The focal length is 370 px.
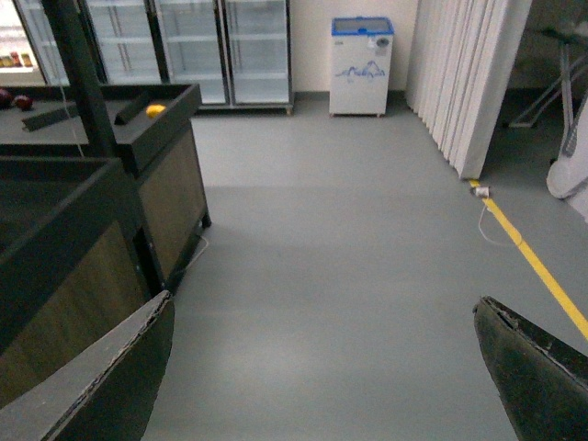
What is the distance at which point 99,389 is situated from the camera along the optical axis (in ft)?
0.22

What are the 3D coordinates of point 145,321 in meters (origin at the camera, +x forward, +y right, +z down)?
(0.083, -0.034, 0.022)

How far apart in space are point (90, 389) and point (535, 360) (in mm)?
89

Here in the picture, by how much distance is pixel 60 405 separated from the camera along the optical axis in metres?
0.06

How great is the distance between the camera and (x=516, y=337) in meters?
0.08

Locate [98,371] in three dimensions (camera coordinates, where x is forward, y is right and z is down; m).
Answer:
(0.069, -0.037, 0.028)

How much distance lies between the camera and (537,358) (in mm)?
77

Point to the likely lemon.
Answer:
[157,109]

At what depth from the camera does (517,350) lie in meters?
0.08

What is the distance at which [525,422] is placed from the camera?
0.267 ft

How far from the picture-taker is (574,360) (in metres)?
0.07

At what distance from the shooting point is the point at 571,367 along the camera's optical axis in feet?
0.23
